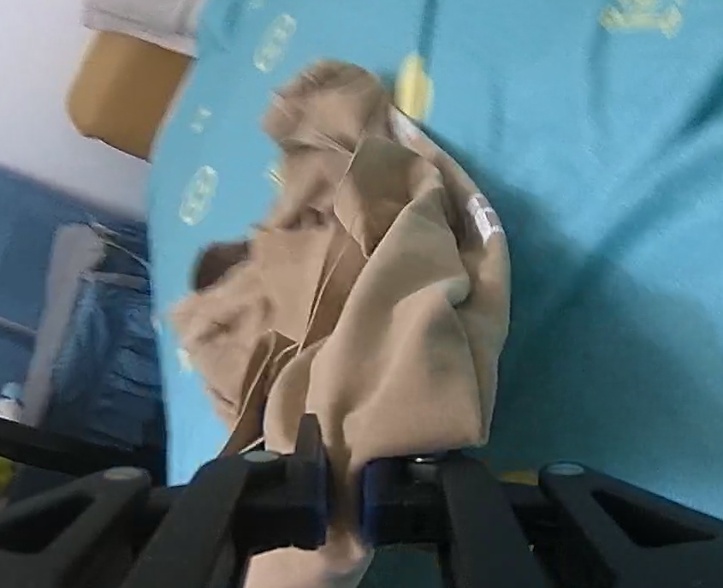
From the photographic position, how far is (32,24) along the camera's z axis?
43.33 inches

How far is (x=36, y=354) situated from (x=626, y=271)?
4.313ft

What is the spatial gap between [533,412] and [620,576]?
187 mm

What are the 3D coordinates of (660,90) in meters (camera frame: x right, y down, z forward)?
(0.133, -0.089, 0.250)

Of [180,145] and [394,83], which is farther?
[180,145]

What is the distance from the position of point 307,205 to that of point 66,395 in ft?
3.03

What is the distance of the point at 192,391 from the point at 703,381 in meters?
0.46

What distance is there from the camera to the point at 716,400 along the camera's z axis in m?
0.18

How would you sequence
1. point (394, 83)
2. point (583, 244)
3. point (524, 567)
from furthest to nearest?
point (394, 83) → point (583, 244) → point (524, 567)

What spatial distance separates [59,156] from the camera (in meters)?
1.28

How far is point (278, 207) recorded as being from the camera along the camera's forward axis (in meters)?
0.42

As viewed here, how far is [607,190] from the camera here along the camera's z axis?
239 millimetres

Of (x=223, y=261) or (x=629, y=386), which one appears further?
(x=223, y=261)

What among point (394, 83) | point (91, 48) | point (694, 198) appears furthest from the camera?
point (91, 48)

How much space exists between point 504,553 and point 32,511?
6.1 centimetres

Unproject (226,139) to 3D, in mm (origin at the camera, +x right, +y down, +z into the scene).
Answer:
(-156, -180, 712)

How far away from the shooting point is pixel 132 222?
1376mm

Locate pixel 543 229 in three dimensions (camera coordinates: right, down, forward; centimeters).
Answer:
(7.9, -2.7, 26.7)

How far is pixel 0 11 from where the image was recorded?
1.06 metres

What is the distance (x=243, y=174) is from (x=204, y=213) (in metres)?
0.09

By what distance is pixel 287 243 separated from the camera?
1.333 ft

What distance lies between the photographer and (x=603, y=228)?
232mm

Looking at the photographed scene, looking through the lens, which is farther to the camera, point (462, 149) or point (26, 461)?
point (26, 461)
